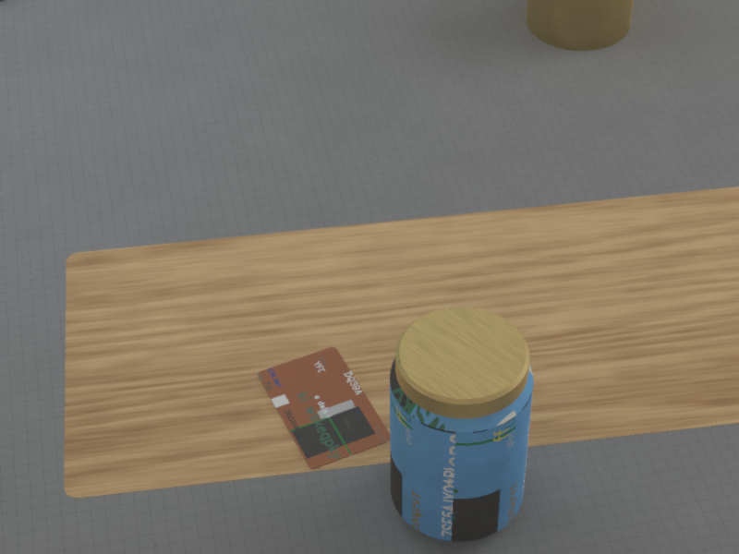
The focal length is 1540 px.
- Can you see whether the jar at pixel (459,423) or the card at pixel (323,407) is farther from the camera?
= card
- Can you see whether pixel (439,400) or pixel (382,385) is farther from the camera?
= pixel (382,385)
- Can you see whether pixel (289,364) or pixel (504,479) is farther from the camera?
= pixel (289,364)
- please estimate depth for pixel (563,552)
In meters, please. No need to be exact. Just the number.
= 0.86
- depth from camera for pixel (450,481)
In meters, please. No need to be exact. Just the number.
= 0.83
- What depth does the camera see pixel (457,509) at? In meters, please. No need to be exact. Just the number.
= 0.84
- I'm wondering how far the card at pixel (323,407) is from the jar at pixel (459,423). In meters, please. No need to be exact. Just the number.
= 0.16
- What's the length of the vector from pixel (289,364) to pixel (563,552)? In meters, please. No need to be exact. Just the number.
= 0.21
